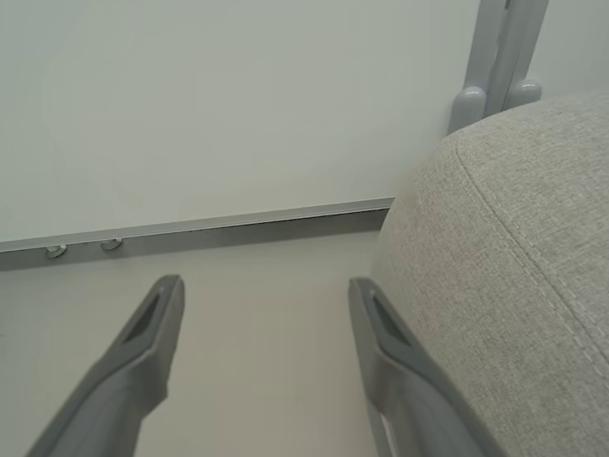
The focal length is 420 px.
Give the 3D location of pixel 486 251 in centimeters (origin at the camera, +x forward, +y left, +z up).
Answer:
(21.9, -9.0, -1.2)

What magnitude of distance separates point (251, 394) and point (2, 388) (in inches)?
13.31

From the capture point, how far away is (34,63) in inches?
17.50

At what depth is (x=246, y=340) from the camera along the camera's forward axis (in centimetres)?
53.8

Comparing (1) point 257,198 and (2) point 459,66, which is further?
(1) point 257,198

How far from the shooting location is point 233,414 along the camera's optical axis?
0.46 m

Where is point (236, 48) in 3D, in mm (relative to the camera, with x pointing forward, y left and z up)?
(471, 77, 201)

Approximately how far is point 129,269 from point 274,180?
0.29 metres

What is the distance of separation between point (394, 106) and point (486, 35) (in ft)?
0.39

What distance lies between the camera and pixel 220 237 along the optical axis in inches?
27.42

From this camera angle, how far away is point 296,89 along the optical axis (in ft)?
1.67

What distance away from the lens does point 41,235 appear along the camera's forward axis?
59.7cm

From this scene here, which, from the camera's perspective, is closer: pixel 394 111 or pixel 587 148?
pixel 587 148

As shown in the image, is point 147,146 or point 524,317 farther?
point 147,146

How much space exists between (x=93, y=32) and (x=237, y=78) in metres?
0.17

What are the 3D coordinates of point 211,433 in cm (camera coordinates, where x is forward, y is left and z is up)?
(44.5, 10.3, -23.2)

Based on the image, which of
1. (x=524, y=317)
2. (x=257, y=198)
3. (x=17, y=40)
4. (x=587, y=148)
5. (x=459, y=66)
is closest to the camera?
(x=524, y=317)

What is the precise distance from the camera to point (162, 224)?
2.010 feet

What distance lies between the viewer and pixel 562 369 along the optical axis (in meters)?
0.17

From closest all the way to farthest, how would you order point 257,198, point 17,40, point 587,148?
point 587,148, point 17,40, point 257,198

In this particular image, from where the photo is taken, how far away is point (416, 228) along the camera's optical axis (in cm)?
27.4

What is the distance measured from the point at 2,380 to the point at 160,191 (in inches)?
13.34

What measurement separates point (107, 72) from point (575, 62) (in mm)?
552
